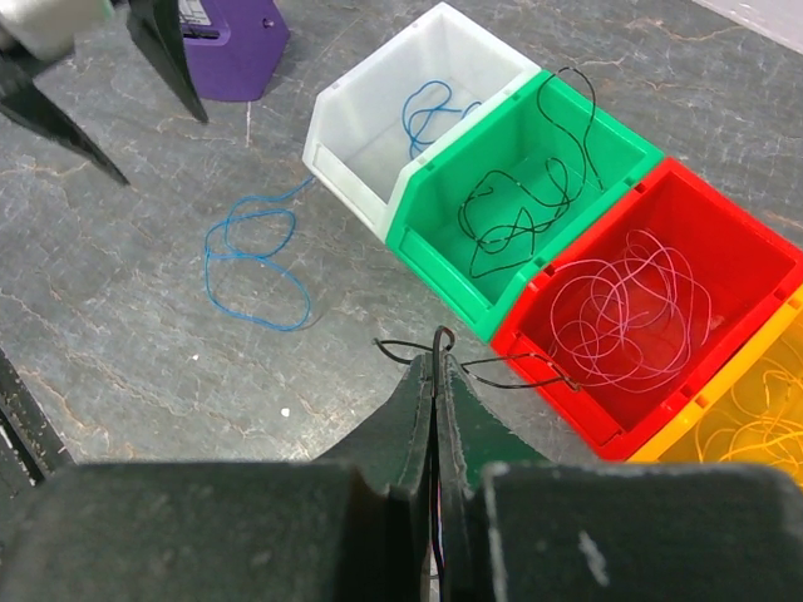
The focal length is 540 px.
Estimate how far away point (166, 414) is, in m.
0.444
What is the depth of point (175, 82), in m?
0.365
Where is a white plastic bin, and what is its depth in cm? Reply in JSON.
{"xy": [444, 49], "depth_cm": 49.2}
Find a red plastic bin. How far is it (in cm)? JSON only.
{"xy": [750, 269], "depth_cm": 37.1}
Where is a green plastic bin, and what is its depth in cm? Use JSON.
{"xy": [511, 143], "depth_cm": 44.5}
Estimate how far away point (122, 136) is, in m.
0.568
